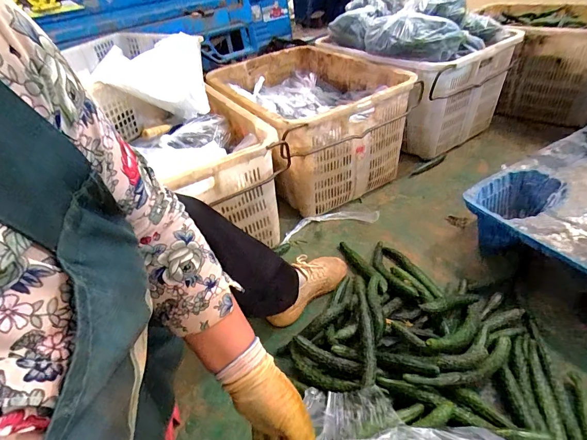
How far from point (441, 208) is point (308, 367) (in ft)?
2.229

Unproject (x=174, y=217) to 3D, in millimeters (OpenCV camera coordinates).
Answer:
(-127, -2, 368)

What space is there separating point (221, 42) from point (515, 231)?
1333 mm

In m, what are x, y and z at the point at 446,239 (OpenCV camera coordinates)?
(0.440, 0.055, 0.990)

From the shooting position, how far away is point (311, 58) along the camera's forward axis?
1378mm

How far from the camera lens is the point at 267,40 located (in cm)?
162.9

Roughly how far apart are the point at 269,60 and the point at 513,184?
1043mm

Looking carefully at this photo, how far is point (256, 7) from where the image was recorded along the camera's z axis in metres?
1.590

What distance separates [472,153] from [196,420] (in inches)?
53.25

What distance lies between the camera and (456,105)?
3.950 feet

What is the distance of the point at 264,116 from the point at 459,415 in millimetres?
777

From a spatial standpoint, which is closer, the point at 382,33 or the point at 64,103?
the point at 64,103

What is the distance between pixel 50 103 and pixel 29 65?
2.1 cm

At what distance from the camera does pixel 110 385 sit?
0.200 metres

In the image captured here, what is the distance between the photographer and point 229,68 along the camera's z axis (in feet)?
4.835

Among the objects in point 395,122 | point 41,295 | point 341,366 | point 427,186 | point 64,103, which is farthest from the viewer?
point 427,186

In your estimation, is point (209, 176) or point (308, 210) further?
point (308, 210)

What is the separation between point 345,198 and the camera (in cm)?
112.4

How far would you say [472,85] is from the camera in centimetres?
116.8

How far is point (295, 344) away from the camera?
721mm

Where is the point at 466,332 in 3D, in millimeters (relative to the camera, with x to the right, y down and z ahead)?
(341, 223, 684)

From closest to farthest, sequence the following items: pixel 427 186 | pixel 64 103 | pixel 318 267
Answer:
pixel 64 103 < pixel 318 267 < pixel 427 186

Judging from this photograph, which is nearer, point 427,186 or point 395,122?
point 395,122
